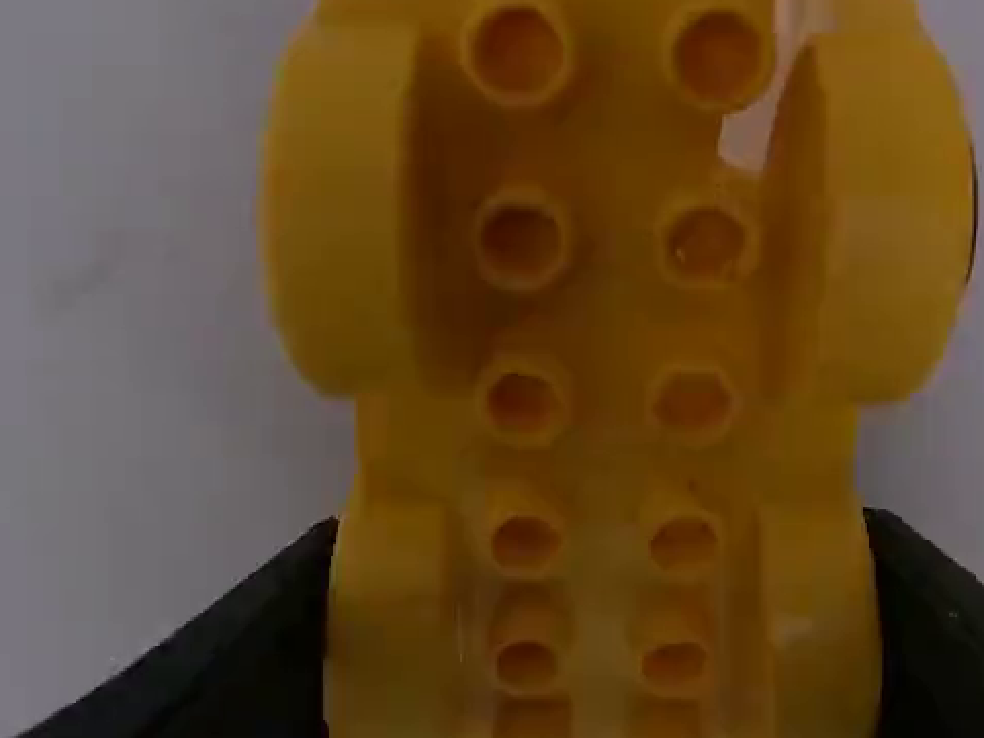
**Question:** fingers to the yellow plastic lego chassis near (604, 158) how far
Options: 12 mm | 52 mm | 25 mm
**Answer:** 52 mm

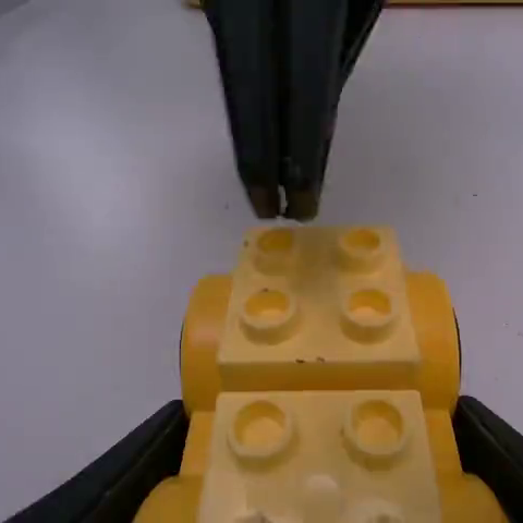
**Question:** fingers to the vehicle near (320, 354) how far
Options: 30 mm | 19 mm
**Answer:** 30 mm

